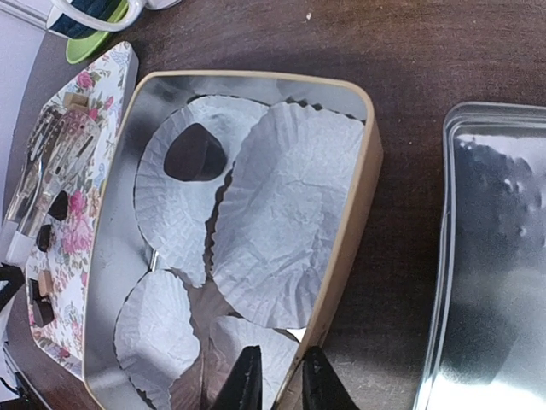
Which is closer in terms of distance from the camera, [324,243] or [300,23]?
[324,243]

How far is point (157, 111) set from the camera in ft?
0.438

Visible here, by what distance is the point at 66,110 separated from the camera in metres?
0.206

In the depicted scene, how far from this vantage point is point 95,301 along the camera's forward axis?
133mm

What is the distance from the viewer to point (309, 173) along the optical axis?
12.4 cm

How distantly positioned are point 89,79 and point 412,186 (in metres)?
0.300

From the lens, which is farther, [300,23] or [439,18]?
[300,23]

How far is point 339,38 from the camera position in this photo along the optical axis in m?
0.137

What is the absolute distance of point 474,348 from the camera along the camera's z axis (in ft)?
0.307

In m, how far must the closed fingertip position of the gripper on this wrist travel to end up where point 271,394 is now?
0.051

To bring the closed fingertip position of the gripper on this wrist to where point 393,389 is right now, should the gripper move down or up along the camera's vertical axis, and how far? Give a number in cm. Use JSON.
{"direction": "down", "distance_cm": 3.1}

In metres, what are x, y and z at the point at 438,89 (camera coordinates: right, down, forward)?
(0.075, -0.053, 0.114)

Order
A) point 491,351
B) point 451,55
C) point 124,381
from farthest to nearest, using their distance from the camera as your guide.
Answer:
point 124,381 → point 451,55 → point 491,351

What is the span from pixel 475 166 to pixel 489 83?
4.3cm

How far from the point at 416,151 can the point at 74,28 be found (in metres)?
0.319

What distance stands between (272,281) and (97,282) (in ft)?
0.318

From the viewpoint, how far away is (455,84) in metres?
0.110

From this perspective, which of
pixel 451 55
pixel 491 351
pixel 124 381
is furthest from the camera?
pixel 124 381

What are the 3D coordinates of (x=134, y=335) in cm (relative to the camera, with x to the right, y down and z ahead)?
(-9.1, 8.4, 15.6)

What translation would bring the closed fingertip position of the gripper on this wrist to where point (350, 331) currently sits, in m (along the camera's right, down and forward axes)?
(0.031, 0.004, 0.027)

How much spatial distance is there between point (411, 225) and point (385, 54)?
0.279 ft

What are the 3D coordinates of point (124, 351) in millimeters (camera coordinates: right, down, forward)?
(-98, 95, 151)

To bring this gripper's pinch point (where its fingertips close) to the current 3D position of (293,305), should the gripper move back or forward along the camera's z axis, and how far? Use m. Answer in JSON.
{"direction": "forward", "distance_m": 0.029}

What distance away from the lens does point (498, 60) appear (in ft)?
0.330

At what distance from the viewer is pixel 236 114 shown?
0.438 feet

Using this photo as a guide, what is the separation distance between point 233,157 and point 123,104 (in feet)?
0.394

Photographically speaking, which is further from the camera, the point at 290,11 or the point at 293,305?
the point at 290,11
